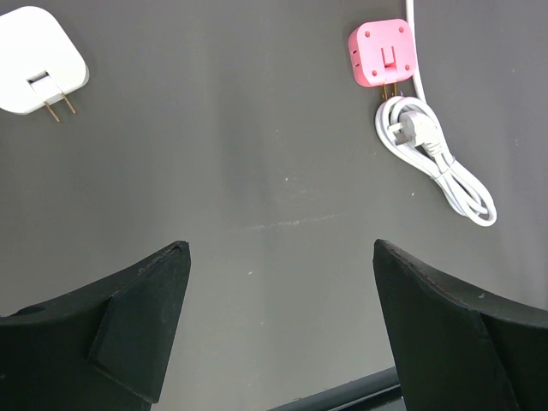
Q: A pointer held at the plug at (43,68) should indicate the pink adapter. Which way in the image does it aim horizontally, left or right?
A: right
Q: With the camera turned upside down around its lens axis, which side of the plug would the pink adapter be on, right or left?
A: left
